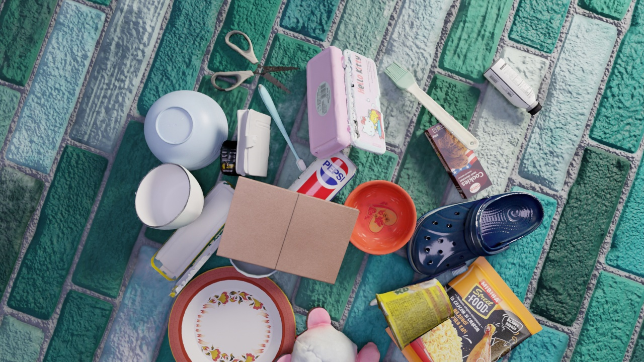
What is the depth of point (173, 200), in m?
0.773
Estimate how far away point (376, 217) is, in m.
0.796
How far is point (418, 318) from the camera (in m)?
0.729
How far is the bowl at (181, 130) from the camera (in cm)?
81.7
